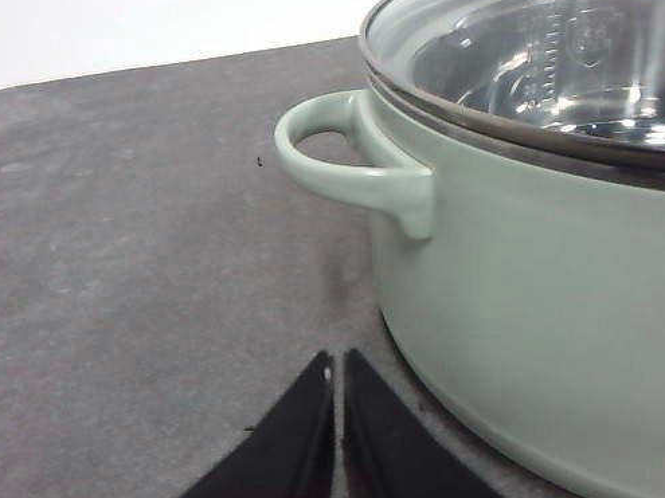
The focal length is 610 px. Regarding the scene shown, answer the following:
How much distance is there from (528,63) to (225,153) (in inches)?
10.48

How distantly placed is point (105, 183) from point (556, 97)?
33.7cm

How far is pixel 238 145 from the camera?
506 mm

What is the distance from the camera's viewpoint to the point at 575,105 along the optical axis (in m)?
0.330

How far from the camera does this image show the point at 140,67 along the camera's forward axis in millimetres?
718

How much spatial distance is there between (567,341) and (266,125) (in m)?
0.408

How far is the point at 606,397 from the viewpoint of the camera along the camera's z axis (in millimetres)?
167

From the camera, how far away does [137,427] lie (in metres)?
0.278

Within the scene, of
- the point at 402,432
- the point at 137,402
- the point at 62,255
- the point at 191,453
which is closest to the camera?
the point at 402,432

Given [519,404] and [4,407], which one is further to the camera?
[4,407]

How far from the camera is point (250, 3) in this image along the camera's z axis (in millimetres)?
682

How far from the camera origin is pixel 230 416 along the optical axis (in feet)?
0.903

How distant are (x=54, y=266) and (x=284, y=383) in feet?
0.633

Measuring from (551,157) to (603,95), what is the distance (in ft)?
0.725

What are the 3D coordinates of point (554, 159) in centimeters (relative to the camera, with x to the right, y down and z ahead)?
(5.2, -2.1, 14.2)

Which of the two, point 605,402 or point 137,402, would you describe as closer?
point 605,402

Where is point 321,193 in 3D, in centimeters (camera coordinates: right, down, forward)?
(-0.3, -1.7, 18.7)

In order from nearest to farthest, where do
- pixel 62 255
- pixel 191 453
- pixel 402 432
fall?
1. pixel 402 432
2. pixel 191 453
3. pixel 62 255

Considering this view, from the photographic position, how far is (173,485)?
0.252 m

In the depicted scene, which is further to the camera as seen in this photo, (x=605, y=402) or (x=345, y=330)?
(x=345, y=330)

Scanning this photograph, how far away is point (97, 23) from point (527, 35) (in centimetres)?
53.6

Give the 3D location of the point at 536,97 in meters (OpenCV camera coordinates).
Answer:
(0.108, -0.081, 0.318)

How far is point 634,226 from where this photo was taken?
0.445 ft
